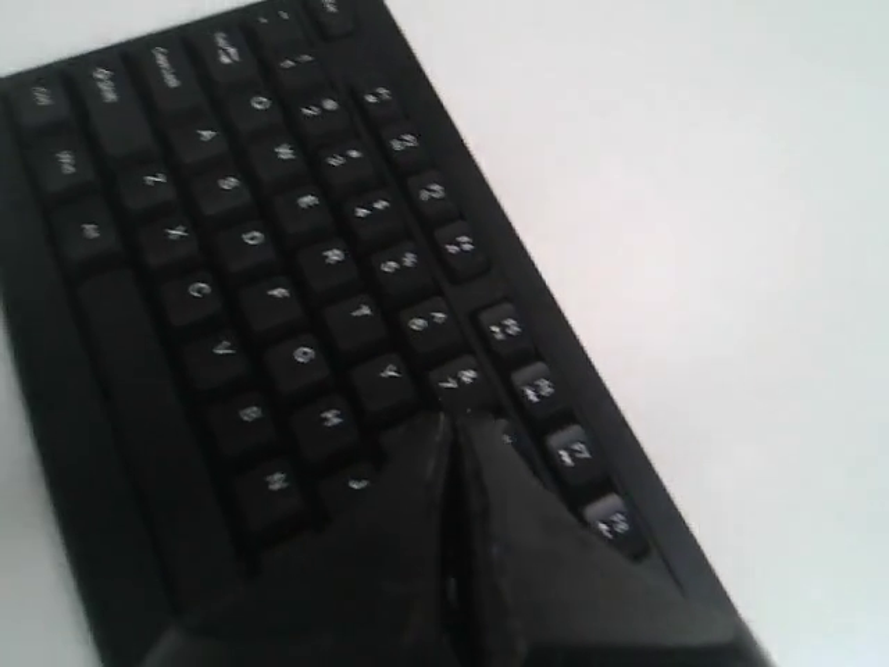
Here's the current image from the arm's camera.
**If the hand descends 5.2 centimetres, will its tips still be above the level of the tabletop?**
Yes

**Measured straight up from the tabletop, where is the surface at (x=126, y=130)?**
Its height is 2.1 centimetres.

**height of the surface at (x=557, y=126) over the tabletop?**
It's 0.0 centimetres up.

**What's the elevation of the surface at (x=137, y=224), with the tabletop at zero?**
Its height is 1.9 centimetres.

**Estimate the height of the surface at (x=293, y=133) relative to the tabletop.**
It's 1.8 centimetres up.

